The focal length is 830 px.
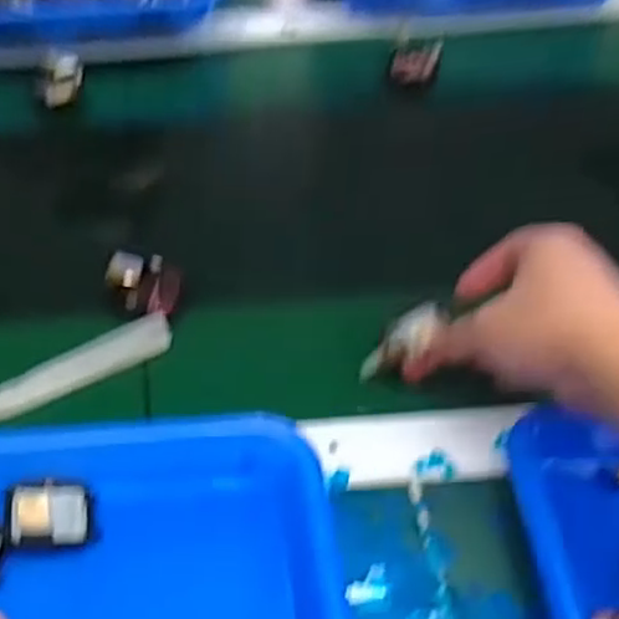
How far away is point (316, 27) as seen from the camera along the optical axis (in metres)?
0.74

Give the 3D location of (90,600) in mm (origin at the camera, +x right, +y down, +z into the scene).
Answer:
(-103, 137, 363)

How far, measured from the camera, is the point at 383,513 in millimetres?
414

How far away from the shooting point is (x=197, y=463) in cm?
40.3

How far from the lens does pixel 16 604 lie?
1.157 ft

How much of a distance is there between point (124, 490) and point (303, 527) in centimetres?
9.2

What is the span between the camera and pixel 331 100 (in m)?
0.91

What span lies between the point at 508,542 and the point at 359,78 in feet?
1.90

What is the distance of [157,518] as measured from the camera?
391 mm

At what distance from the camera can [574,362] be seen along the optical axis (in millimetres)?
375

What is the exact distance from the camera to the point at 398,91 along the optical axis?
0.72 meters

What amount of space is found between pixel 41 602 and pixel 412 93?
0.51m

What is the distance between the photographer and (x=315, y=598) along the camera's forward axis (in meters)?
0.35

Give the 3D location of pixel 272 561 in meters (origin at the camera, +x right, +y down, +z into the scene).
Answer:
(-0.017, 0.119, 0.377)

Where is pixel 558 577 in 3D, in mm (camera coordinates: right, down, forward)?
(108, 119, 364)
